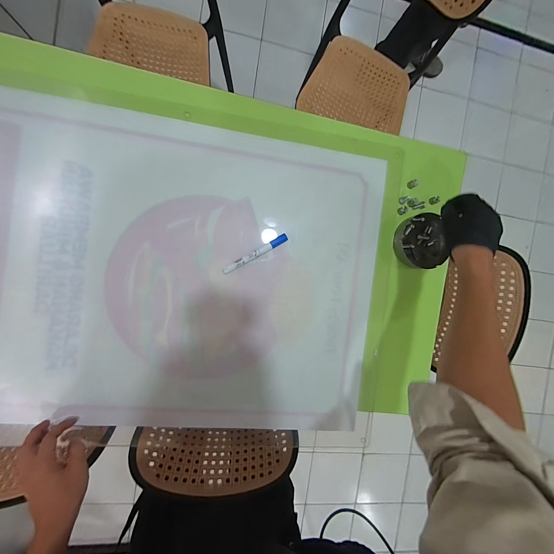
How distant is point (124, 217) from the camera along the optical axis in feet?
1.447

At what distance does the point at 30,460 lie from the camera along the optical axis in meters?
0.372

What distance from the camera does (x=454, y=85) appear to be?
52.75 inches

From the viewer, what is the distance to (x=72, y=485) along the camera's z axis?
0.363 m

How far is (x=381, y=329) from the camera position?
20.70 inches

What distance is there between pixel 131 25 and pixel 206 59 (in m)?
0.239

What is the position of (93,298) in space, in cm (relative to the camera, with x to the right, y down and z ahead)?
(-34.2, 3.9, 44.5)

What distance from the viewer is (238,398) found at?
1.520 feet

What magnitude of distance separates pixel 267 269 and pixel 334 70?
79.2cm

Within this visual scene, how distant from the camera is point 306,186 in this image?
1.600 feet

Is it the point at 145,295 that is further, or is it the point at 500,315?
the point at 500,315

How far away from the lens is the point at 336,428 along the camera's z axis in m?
0.511

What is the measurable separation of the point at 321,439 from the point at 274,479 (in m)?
0.959

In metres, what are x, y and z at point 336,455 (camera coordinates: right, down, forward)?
(0.323, 0.978, 1.309)

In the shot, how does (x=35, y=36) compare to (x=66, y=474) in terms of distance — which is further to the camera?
(x=35, y=36)

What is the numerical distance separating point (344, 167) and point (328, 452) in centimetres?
144.5

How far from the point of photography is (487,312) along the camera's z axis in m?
0.331

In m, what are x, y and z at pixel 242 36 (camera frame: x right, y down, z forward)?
(-0.161, -1.114, 1.109)

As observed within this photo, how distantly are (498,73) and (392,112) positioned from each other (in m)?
1.104

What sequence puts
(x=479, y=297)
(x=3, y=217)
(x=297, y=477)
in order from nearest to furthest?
(x=479, y=297) < (x=3, y=217) < (x=297, y=477)

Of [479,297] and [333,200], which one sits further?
[333,200]

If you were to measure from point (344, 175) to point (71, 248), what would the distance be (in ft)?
1.773

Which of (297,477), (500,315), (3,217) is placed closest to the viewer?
(3,217)
